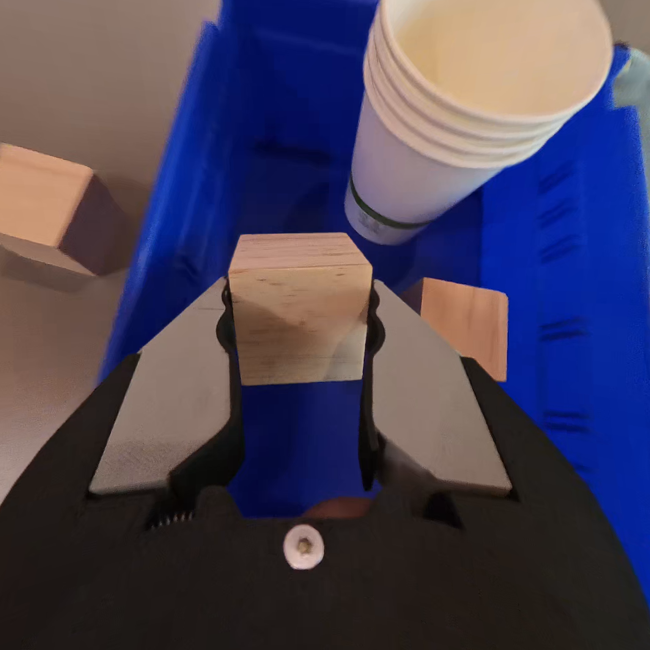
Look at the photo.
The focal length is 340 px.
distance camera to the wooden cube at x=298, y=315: 12.7 centimetres.
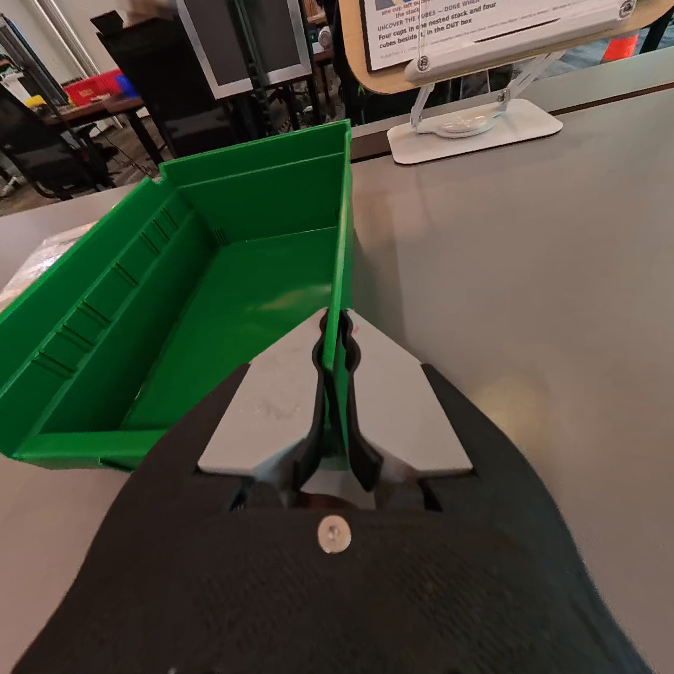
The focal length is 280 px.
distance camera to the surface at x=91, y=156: 202.9 centimetres.
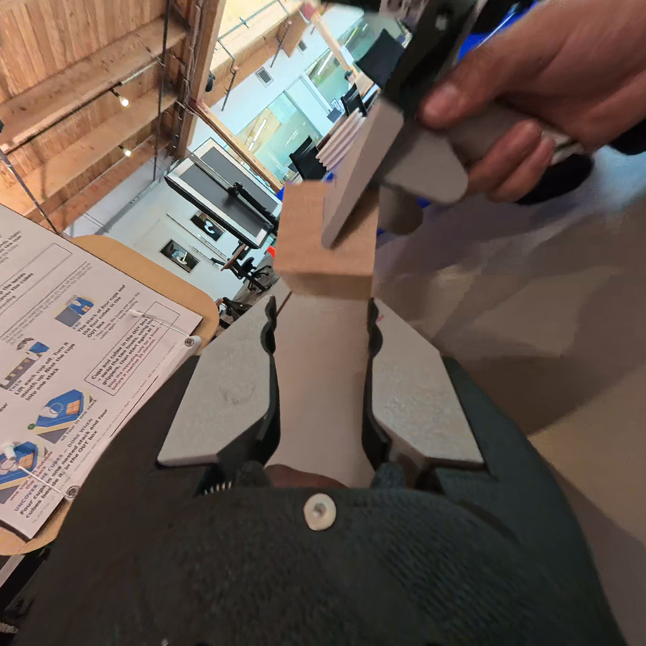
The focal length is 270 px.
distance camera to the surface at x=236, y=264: 464.6 centimetres.
